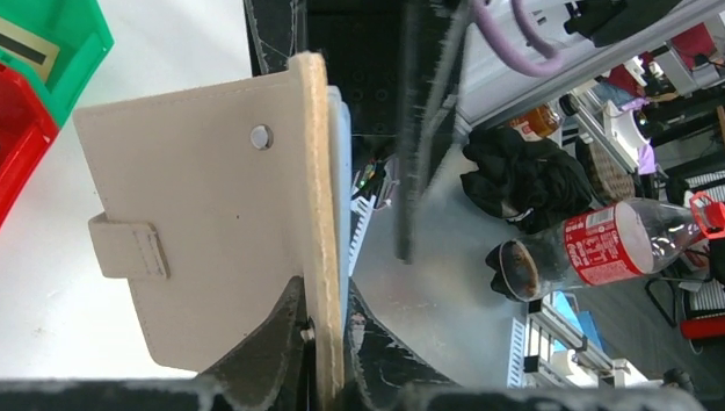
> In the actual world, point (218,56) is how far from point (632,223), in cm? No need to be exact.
Best guess: 60 centimetres.
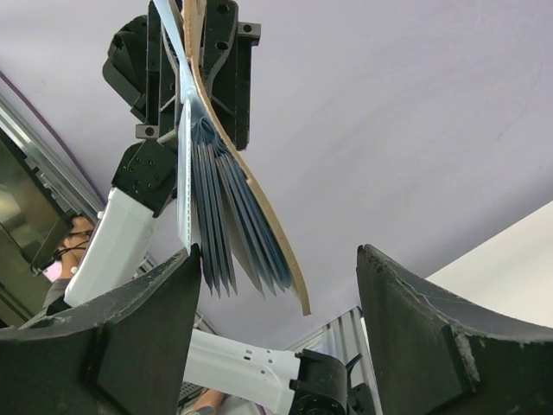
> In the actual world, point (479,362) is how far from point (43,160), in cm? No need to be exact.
Best guess: 82 centimetres.
